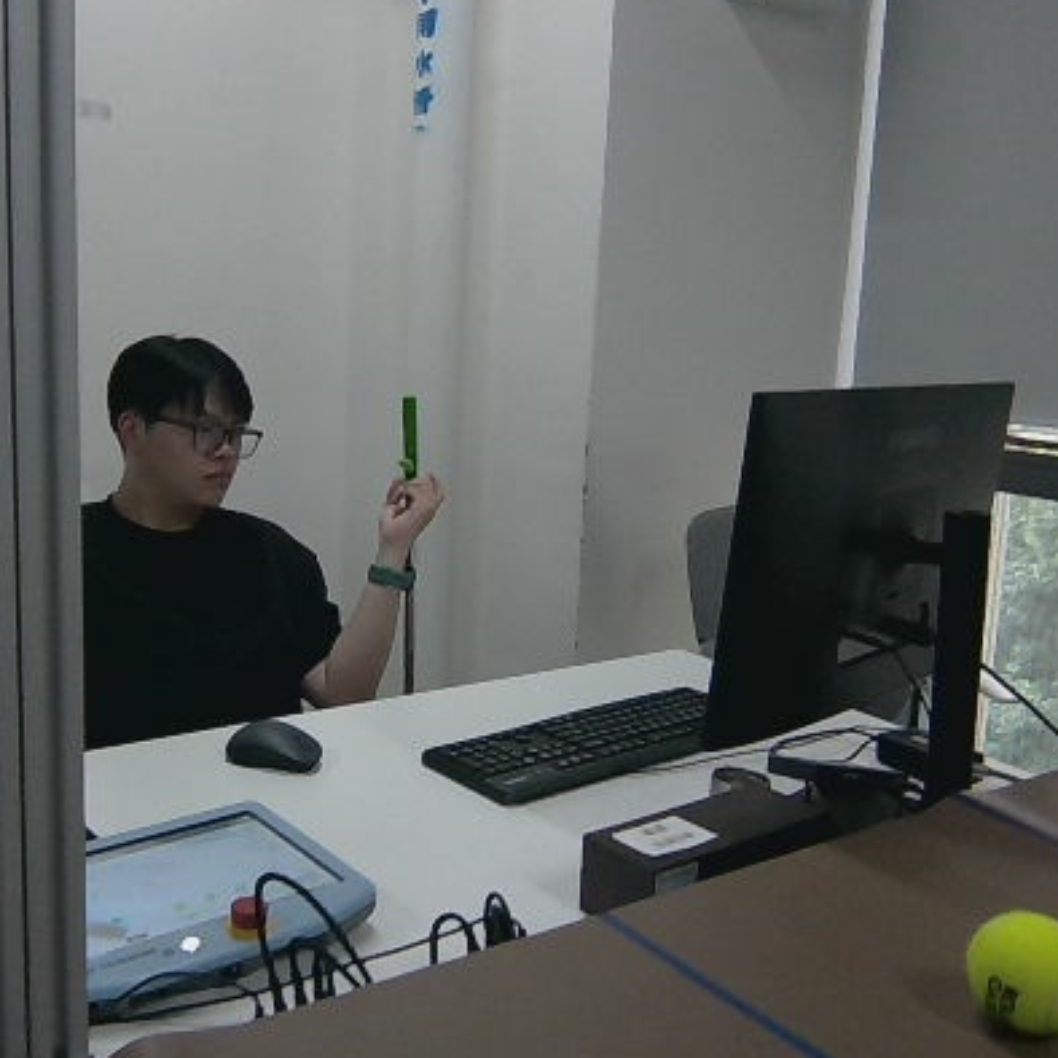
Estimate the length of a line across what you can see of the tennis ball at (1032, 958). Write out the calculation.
Physical size ~ 6.8 cm
Edge pixels: (1032, 911), (1032, 1035)
Apparent size = 1035 - 911 = 124 px
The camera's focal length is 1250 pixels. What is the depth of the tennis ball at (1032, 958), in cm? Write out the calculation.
Distance = focal length * physical size / apparent size = 1250 * 6.8 / 124 = 68.5 cm
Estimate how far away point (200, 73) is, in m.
2.630
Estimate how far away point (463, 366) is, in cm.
277.3
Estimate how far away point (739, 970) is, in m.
0.782
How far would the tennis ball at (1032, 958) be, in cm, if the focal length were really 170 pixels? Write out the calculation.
Distance = focal length * physical size / apparent size = 170 * 6.8 / 124 = 9.3 cm
